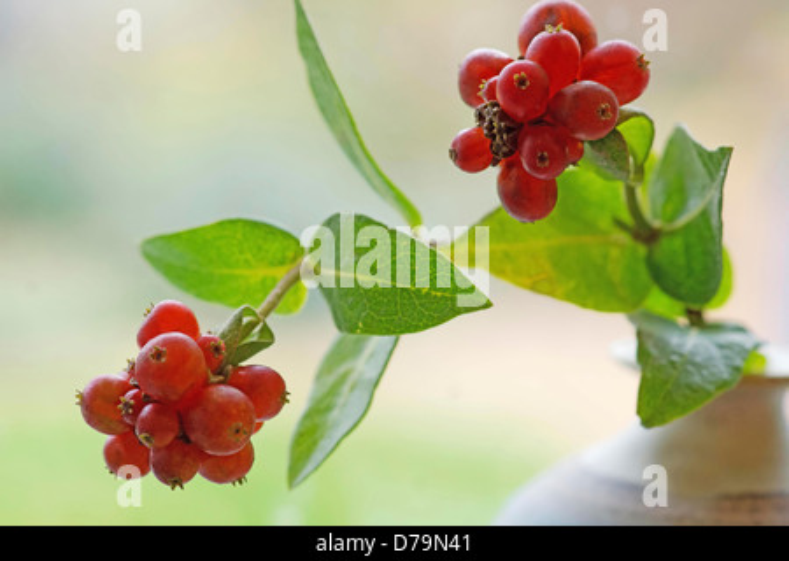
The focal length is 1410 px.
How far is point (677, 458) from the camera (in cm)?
21.8
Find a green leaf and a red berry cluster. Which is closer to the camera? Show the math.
Green leaf: pixel (572, 248), depth ≈ 21.0 cm
Red berry cluster: pixel (181, 404), depth ≈ 15.8 cm
Compare the depths: 15.8 < 21.0
Closer: red berry cluster
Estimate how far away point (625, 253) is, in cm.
21.3
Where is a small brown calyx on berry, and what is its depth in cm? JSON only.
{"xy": [498, 130], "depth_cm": 16.7}
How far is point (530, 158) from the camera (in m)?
0.165
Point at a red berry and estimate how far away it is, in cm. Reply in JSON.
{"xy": [220, 419], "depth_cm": 15.5}
